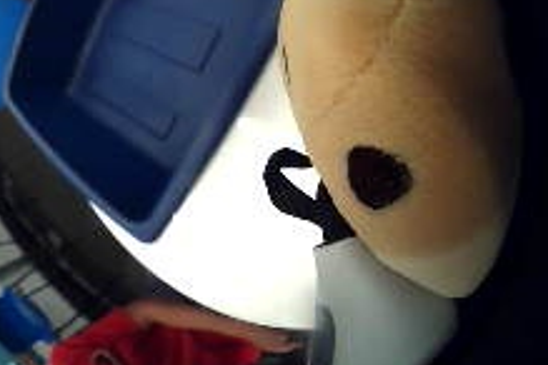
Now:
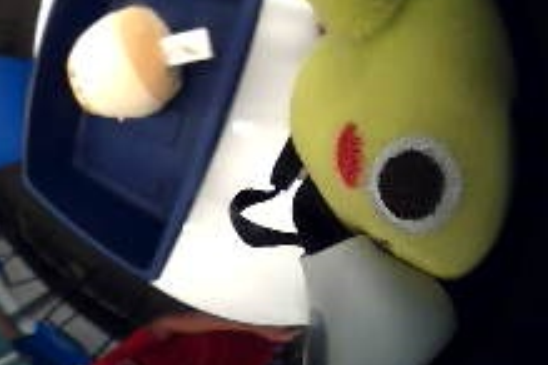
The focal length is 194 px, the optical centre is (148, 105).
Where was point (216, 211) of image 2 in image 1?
[238, 167]
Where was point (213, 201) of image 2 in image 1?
[237, 153]
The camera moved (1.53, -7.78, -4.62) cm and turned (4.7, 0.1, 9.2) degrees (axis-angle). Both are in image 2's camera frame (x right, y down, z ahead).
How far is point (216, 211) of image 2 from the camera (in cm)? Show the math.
Same point in image 1: (238, 167)
Lens distortion: too large to triangulate
Depth ≈ 23.4 cm
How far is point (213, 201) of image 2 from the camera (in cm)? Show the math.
Same point in image 1: (237, 153)
Lens distortion: too large to triangulate
Depth ≈ 23.6 cm
